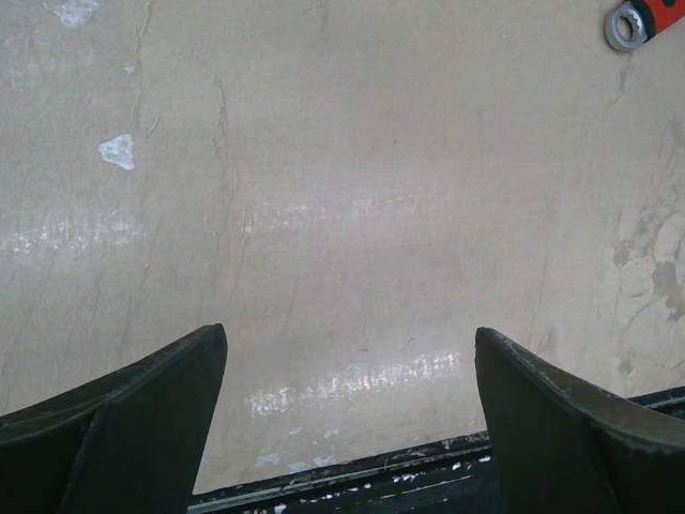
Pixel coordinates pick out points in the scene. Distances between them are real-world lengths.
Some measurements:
Q: Pixel column 595, row 341 and pixel column 355, row 161: distance? Reply in plain English.
A: The actual distance between pixel column 595, row 341 and pixel column 355, row 161 is close to 21.3 cm.
Q: Pixel column 456, row 466 and pixel column 351, row 134: distance? Reply in plain English.
A: The actual distance between pixel column 456, row 466 and pixel column 351, row 134 is close to 21.3 cm.
Q: Pixel column 667, row 356 and pixel column 594, row 373: distance? Reply in plain English.
A: The actual distance between pixel column 667, row 356 and pixel column 594, row 373 is close to 7.1 cm.
Q: How far off is pixel column 595, row 341 from whoever took this picture? Reply in plain English.
A: Pixel column 595, row 341 appears at a camera distance of 31.6 cm.
Q: Which is closer: pixel column 667, row 356, pixel column 41, row 169? Reply in plain English.
A: Of pixel column 667, row 356 and pixel column 41, row 169, the camera is closer to pixel column 41, row 169.
Q: How much distance separates the camera from pixel column 351, row 134? Reply in plain English.
A: The estimated depth of pixel column 351, row 134 from the camera is 26.8 cm.
Q: From the camera's point of view, how much farther is pixel column 594, row 373 than pixel column 355, row 161? Reply in plain English.
A: Relative to the camera, pixel column 594, row 373 is deeper than pixel column 355, row 161 by 4.7 cm.
